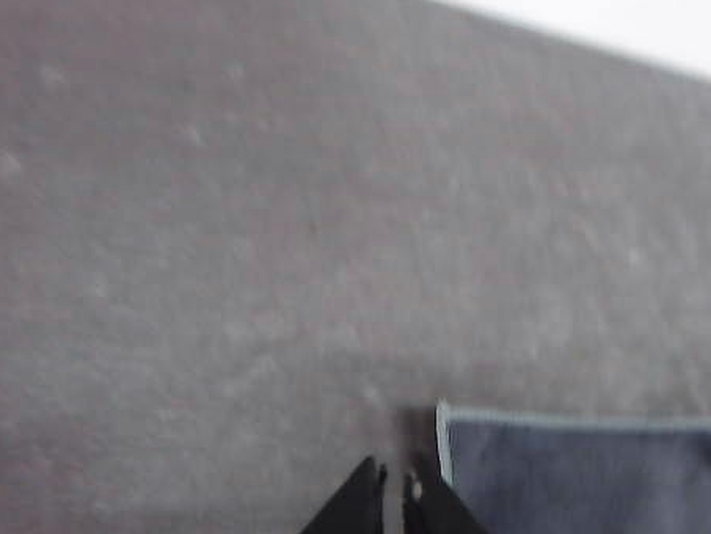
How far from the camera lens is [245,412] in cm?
34.5

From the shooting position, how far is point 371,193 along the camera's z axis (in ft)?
1.557

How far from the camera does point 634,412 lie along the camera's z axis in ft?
1.478

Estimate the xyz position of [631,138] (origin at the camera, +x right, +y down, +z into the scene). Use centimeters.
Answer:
(26.0, -12.0, 66.8)

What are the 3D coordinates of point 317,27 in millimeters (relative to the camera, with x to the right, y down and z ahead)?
(-28, -184, 565)

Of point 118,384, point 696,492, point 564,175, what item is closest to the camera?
point 118,384

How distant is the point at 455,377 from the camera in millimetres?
409

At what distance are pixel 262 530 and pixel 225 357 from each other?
0.088 metres

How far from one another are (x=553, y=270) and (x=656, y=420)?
0.404ft

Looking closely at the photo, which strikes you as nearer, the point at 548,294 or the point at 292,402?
the point at 292,402

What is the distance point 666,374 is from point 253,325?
29.4 cm

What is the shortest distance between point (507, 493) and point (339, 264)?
6.38 inches

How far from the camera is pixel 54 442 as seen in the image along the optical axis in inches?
11.94

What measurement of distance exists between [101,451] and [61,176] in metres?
0.154

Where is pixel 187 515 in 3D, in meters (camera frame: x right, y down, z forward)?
(-0.072, 0.107, 0.305)

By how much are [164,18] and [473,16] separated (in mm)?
312

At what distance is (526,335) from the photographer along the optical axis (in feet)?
1.489

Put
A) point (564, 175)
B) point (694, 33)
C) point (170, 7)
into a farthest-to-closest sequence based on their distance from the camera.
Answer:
point (694, 33)
point (564, 175)
point (170, 7)

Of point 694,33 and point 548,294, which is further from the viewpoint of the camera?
point 694,33

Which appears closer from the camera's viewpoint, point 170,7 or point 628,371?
point 628,371

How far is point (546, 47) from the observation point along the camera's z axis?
27.92 inches

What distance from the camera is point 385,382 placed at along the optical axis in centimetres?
38.7

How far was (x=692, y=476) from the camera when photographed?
0.434m
